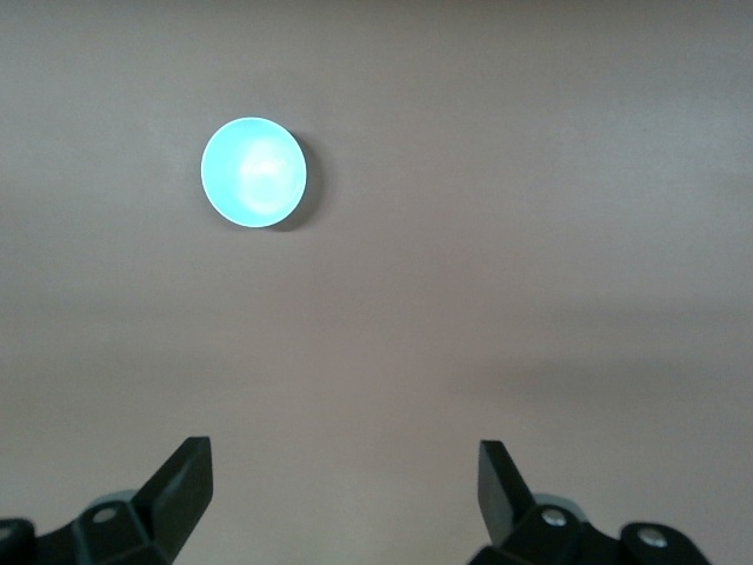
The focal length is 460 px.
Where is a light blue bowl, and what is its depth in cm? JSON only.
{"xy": [252, 161], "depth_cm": 54.3}
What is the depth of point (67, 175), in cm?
56.3
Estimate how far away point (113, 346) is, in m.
0.596
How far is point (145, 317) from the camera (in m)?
0.587
